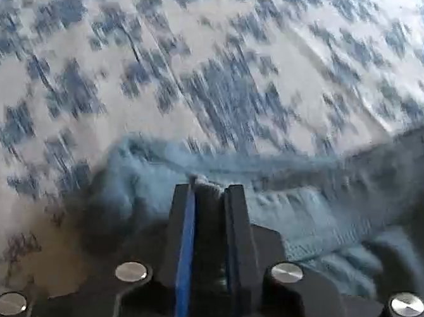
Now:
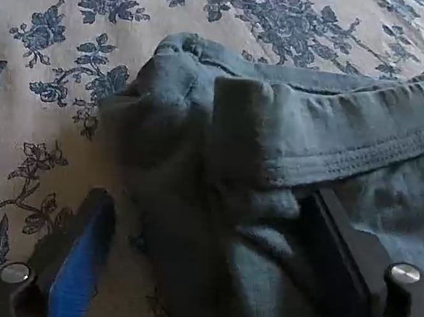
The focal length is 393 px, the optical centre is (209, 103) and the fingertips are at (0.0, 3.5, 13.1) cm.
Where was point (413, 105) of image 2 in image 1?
[348, 181]
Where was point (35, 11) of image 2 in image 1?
[7, 105]
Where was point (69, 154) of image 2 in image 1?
[42, 241]
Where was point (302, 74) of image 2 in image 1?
[240, 160]
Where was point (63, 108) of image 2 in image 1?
[36, 200]
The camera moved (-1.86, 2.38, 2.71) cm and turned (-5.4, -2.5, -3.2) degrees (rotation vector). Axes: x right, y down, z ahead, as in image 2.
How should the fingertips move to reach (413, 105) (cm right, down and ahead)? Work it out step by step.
Same point in image 1: (348, 181)
Lens distortion: too large to triangulate
Estimated depth ≈ 14.1 cm
Right of the camera ≈ 8.1 cm
Down from the camera ≈ 0.1 cm
Offset = (right, down, depth) − fingertips = (8.1, 0.1, 14.1) − (0.0, 3.5, 13.1) = (8.1, -3.4, 1.0) cm
Between the fingers? no
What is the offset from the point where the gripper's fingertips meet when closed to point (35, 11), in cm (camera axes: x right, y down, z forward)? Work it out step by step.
Same point in image 1: (7, 105)
Lens distortion: too large to triangulate
Estimated depth ≈ 19.4 cm
Right of the camera ≈ -9.4 cm
Down from the camera ≈ -5.0 cm
Offset = (right, down, depth) − fingertips = (-9.4, -5.0, 19.4) − (0.0, 3.5, 13.1) = (-9.4, -8.5, 6.3) cm
Between the fingers? no
